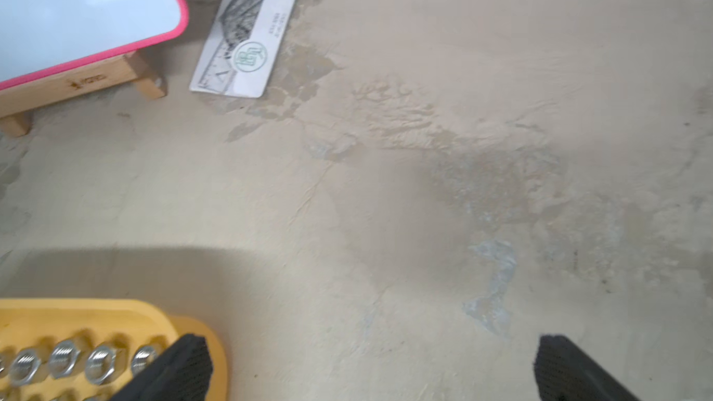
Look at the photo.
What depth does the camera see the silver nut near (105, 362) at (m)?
0.267 metres
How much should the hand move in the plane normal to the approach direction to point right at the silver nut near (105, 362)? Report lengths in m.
left: 0.204 metres; down: 0.160 metres
